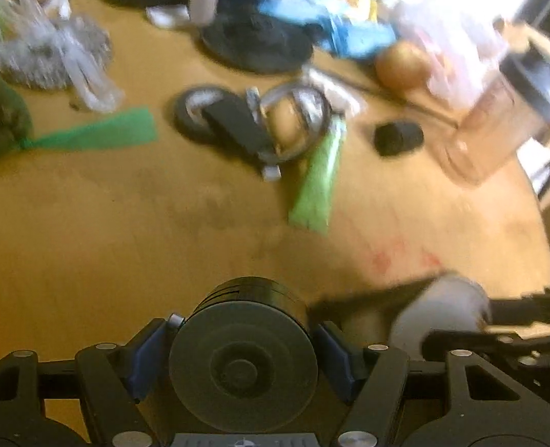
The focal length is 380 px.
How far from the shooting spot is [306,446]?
5.8 centimetres

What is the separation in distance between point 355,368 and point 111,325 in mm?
195

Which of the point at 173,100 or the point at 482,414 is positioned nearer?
the point at 482,414

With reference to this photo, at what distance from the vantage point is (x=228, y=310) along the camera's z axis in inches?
4.43

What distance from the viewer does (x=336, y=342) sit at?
0.11 m

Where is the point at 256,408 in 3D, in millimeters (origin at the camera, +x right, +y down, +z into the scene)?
(-5, 58, 110)

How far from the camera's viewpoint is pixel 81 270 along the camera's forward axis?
0.815 ft

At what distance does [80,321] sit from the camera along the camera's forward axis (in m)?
0.23

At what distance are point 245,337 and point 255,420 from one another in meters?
0.03

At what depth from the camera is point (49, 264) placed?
0.24 metres

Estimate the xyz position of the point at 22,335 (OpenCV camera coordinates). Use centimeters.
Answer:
(-17.1, 7.5, 20.9)

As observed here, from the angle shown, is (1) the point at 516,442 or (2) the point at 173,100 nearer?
(1) the point at 516,442

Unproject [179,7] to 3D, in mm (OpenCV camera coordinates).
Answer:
(-115, -276, 418)

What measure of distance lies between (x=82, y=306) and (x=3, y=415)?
20.1 centimetres

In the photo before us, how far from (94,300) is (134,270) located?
0.04 meters

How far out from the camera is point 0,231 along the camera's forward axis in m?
0.24

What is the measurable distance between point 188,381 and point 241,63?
0.35 m

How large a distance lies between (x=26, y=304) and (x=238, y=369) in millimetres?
196

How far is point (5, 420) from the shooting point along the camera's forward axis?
5.1cm

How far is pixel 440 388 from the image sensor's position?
3.25 inches
